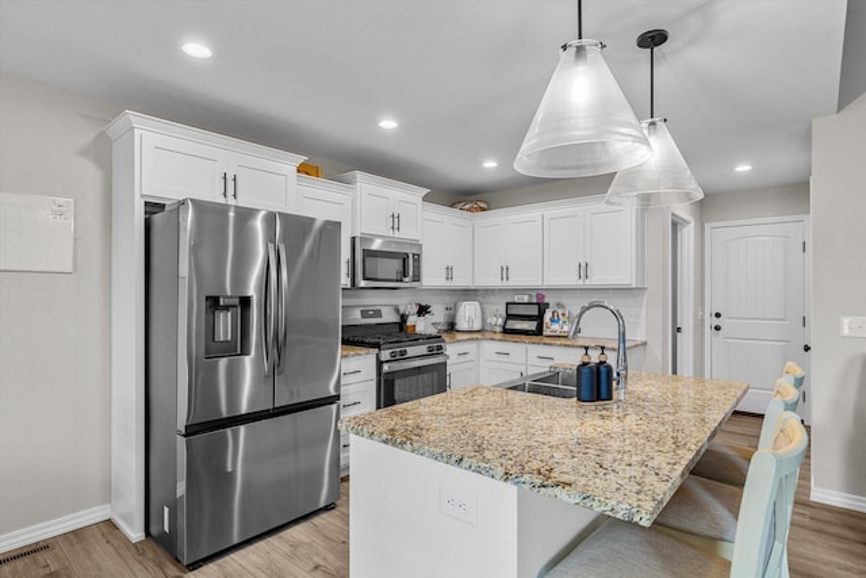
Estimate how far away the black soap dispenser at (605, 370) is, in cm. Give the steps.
Endpoints: (603, 346), (604, 401)
True size ≈ 20.7 cm
Size in pixels = √((604 − 603)² + (401 − 346)²) = 55 px
Focal length ≈ 490 px
Distance from the camera = focal length × true size ÷ size in pixels = 490 × 20.7 ÷ 55 = 184.4 cm
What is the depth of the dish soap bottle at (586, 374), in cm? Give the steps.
Endpoints: (586, 346), (586, 402)
True size ≈ 20.9 cm
Size in pixels = 402 − 346 = 56 px
Distance from the camera = focal length × true size ÷ size in pixels = 490 × 20.9 ÷ 56 = 182.9 cm
